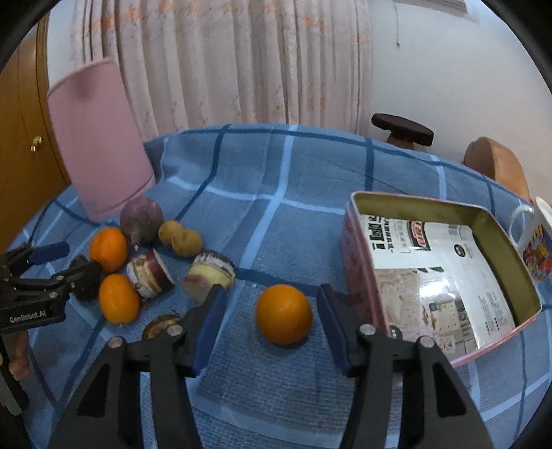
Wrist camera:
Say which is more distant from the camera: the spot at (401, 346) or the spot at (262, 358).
The spot at (262, 358).

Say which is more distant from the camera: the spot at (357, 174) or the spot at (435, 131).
The spot at (435, 131).

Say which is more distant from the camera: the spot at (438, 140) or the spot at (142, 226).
The spot at (438, 140).

